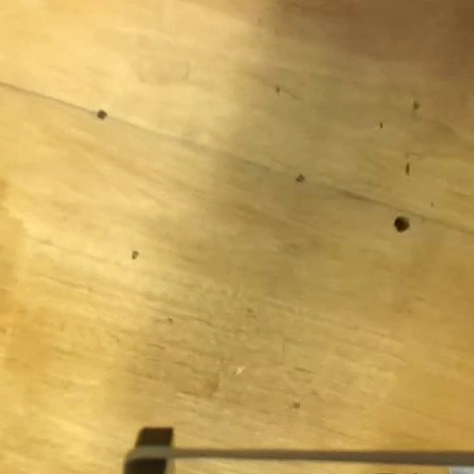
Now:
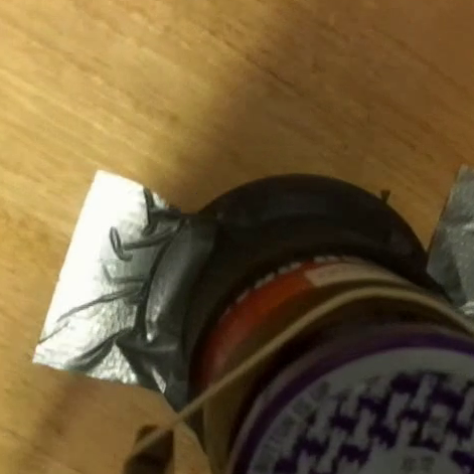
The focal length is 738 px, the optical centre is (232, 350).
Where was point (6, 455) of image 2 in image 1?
out of view
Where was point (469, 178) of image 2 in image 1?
[457, 459]
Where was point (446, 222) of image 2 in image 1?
out of view
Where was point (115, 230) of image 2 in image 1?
out of view
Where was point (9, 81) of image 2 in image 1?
[220, 465]
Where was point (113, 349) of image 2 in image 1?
out of view
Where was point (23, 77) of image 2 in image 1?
[226, 462]
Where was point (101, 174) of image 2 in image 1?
out of view
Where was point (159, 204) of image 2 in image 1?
out of view
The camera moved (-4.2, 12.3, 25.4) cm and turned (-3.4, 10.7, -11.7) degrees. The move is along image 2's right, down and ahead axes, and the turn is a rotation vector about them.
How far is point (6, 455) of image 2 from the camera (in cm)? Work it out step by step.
Match in image 1: out of view, so can't triangulate
Depth by eye ≈ 27.3 cm
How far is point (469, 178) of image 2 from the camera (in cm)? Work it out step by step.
Match in image 1: (457, 459)
Lens distortion: small
Without the rotation = (457, 459) rotated by (3.4, -10.7, 11.7) degrees = (292, 439)
Parallax in y = 439 - 178 = 261 px
Pixels from centre = 439 - 350 = 89 px
Depth = (focal length × move down - pixels from centre × move ahead) / parallax = (738 × 12.3 - 89 × 25.4) / 261 = (9077.4 - 2260.6) / 261 = 6816.8 / 261 = 26.1 cm
